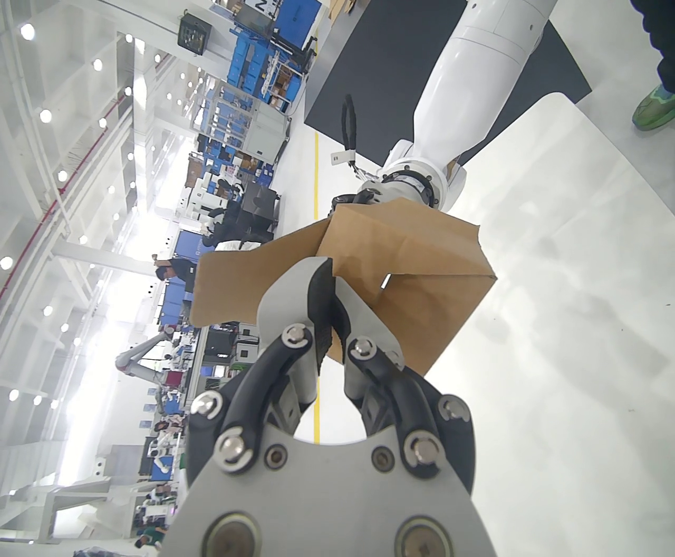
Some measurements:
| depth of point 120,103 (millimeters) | 5495 |
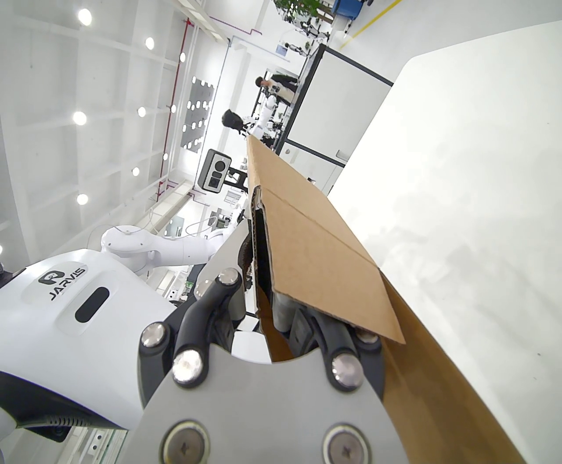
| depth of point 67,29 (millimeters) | 2592 |
